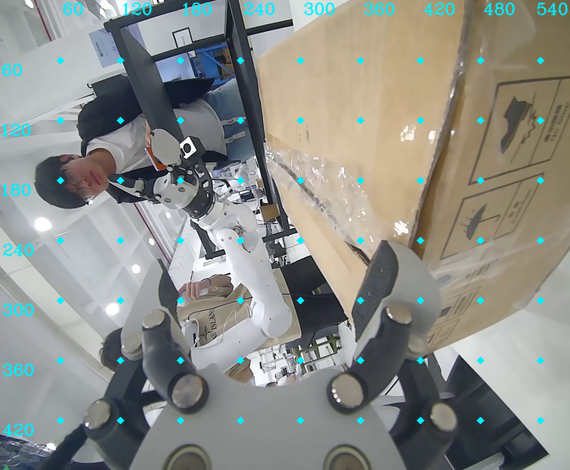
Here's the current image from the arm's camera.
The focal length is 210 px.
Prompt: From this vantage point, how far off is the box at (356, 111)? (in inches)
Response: It's about 4.2 inches away.

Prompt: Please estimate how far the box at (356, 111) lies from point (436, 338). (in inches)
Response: Straight line: 7.0 inches.

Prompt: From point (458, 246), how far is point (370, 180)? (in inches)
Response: Best guess: 2.1 inches.

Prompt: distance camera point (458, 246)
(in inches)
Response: Approximately 3.8 inches.

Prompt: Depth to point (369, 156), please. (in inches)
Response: That's 4.3 inches.

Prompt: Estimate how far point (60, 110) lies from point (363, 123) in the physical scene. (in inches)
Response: 179.3 inches

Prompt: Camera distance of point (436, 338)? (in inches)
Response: About 6.5 inches from the camera.

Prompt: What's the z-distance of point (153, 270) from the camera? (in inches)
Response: Close to 4.2 inches.

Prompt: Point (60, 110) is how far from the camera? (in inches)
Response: Point (60, 110) sits about 110.1 inches away.

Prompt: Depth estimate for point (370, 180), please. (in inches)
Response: Roughly 4.5 inches.

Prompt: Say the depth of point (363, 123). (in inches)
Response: The depth is 4.1 inches.

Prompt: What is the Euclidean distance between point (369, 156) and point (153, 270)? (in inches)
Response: Roughly 4.9 inches in a straight line.

